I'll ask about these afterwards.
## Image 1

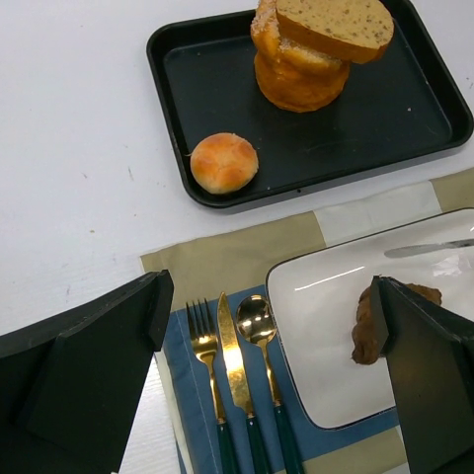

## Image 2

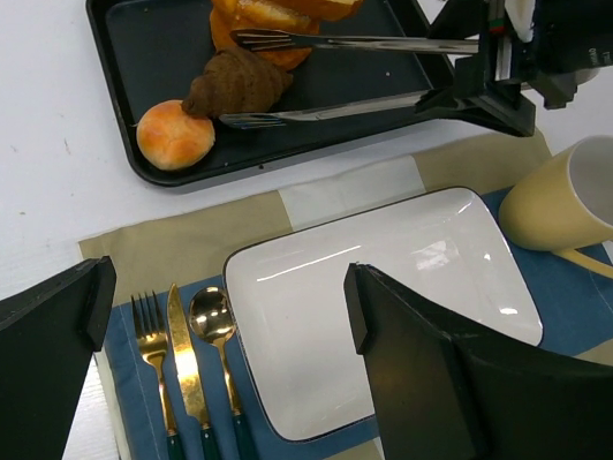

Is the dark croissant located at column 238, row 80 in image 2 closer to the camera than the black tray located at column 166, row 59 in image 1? Yes
